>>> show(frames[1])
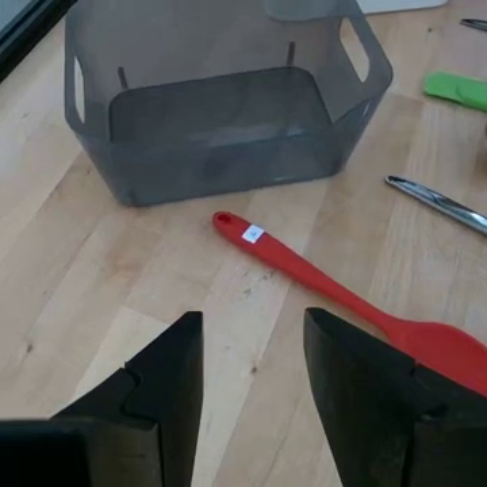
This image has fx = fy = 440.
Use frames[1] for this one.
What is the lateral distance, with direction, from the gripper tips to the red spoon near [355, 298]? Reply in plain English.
Roughly 0.077 metres to the right for the red spoon near [355, 298].
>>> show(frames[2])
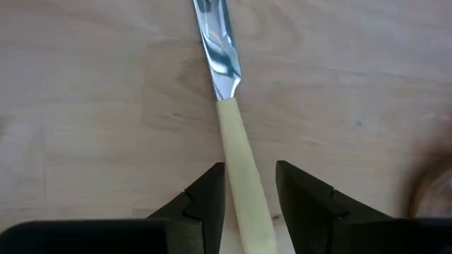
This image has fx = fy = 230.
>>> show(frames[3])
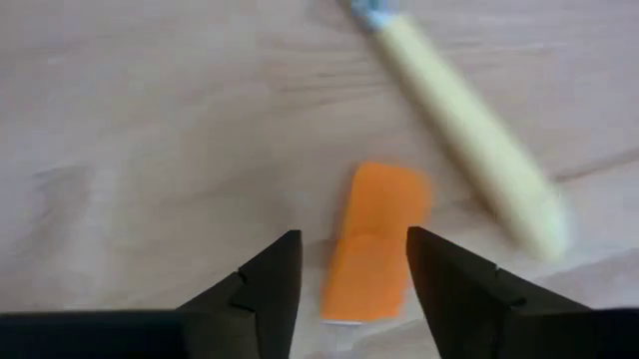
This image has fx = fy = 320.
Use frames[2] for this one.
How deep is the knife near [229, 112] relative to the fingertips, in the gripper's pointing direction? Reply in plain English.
About 0.020 metres along the axis.
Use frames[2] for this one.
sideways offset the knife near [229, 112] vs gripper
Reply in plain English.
Roughly 0.009 metres to the left for the knife near [229, 112].
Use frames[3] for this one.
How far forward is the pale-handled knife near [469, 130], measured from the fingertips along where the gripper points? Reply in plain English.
The pale-handled knife near [469, 130] is 0.012 metres ahead.
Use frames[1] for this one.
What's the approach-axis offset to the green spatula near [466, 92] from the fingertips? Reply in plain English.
I'd say 0.275 metres.
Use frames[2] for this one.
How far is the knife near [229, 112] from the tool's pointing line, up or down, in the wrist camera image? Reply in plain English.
Roughly 0.022 metres up.
